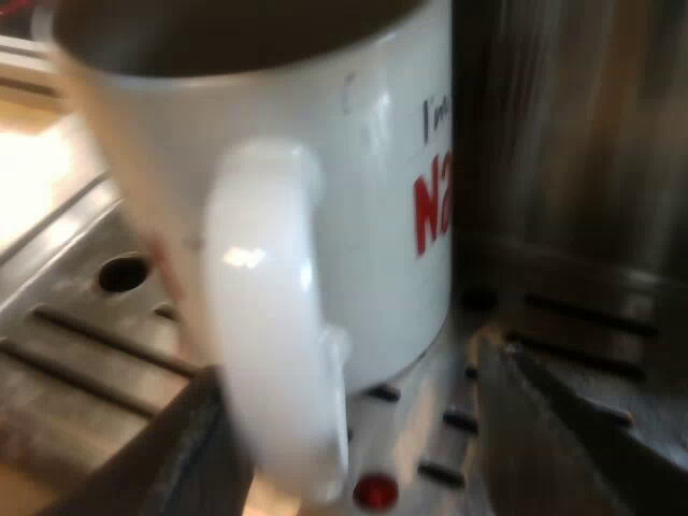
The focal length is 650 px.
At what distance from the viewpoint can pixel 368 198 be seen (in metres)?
0.13

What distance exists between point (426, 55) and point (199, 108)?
0.04 metres

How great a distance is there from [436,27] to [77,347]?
14.0cm

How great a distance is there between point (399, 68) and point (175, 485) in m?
0.07

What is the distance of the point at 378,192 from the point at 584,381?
84 millimetres

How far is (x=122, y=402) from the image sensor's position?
180mm

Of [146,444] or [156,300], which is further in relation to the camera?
[156,300]

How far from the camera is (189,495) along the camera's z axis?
8.8 cm

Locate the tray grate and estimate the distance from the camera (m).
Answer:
(75,355), 0.193 m

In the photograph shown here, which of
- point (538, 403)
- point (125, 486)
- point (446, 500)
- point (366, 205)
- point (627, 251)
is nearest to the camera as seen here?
point (125, 486)

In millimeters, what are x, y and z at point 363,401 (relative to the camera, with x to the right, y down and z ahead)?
(3, 35, 174)

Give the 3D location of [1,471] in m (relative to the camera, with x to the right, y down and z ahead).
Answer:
(-0.090, 0.052, 0.169)

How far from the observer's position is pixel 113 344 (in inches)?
7.69

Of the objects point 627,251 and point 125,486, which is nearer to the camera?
point 125,486

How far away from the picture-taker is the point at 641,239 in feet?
0.63

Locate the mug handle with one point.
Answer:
(274, 324)

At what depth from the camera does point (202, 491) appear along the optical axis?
0.306 ft

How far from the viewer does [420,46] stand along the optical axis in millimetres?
116

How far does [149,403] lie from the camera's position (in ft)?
0.59
